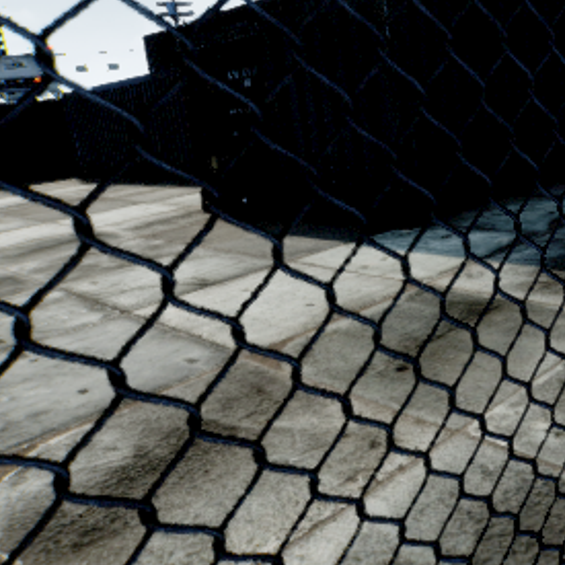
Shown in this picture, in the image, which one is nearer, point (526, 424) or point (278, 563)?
point (278, 563)

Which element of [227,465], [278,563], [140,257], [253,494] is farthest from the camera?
[227,465]

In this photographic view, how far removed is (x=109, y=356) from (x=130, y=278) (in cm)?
266

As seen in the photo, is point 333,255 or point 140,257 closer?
point 140,257

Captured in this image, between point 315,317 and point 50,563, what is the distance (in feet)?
9.53

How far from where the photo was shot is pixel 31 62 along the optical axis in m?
57.1

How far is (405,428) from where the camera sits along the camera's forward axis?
344cm

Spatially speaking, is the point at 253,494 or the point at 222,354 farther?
the point at 222,354

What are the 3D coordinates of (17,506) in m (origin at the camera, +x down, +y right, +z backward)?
(1.06, -1.23, -3.48)

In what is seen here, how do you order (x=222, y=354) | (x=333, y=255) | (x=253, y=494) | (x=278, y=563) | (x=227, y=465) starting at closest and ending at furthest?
(x=278, y=563) → (x=253, y=494) → (x=227, y=465) → (x=222, y=354) → (x=333, y=255)

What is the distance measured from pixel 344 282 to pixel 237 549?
3.79 meters

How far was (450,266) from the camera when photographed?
20.6ft

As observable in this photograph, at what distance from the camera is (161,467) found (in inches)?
140

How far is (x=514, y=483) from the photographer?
2.79 m

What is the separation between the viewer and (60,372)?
5219 millimetres

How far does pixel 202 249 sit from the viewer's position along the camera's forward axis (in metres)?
8.97

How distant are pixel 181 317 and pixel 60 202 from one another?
5648 mm

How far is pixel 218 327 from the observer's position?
5627 mm

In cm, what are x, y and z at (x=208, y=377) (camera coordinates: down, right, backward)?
(63, -46, -463)

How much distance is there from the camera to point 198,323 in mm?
5834

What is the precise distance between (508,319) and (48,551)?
10.5ft

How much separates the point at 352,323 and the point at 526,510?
2661 mm

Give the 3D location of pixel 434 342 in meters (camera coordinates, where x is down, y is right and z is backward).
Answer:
(0.41, 1.07, -4.50)
